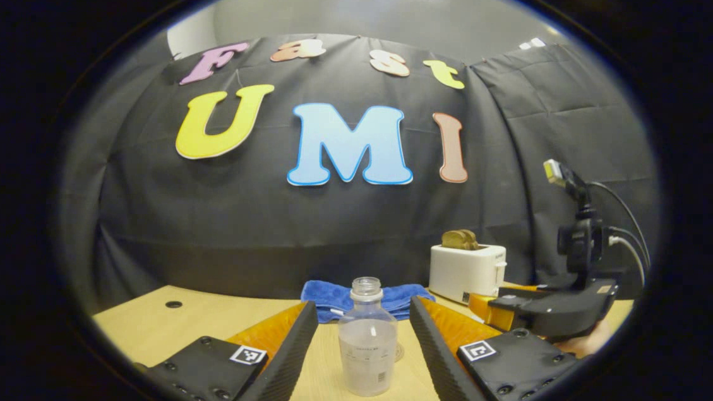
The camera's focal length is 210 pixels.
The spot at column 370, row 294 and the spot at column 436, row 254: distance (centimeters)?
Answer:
44.4
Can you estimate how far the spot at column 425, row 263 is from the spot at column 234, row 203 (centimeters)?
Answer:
62.4
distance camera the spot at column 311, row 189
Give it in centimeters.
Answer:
55.5
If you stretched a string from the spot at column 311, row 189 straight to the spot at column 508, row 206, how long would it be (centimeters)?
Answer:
77.9
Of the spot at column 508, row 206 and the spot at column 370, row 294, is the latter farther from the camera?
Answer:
no
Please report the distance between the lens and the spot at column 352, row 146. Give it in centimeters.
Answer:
58.8
